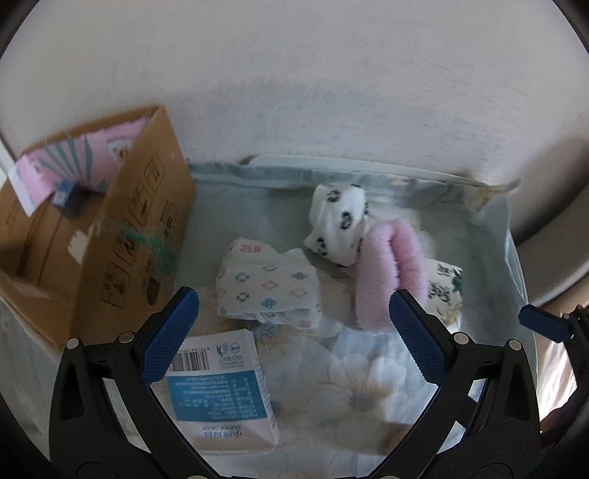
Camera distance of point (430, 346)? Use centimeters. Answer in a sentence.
Along the camera's viewing axis, point (430, 346) is 6.5 cm out.
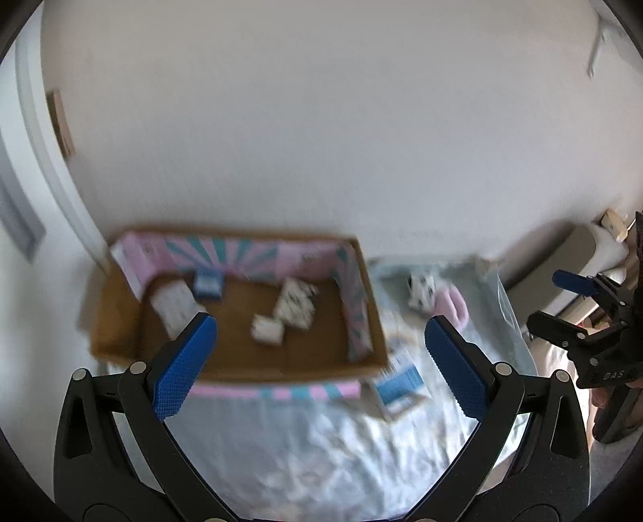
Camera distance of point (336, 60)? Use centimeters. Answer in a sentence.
Along the camera's viewing axis, point (336, 60) is 15.1 cm out.
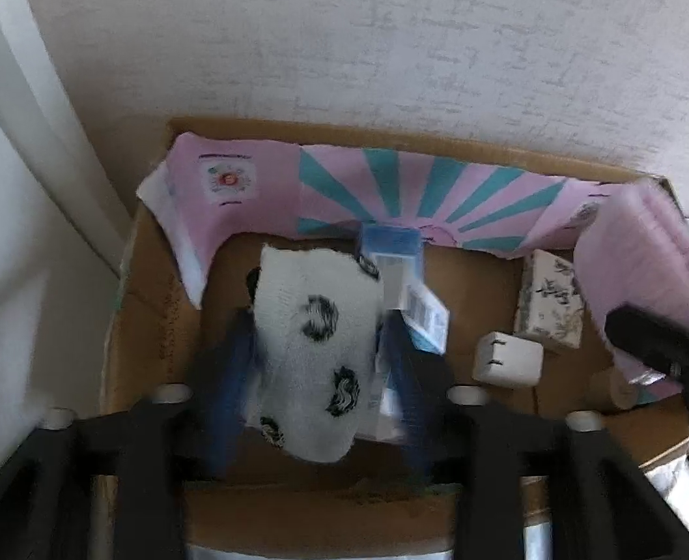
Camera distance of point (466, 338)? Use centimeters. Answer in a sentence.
Along the camera's viewing axis, point (466, 338) is 25.5 cm out.
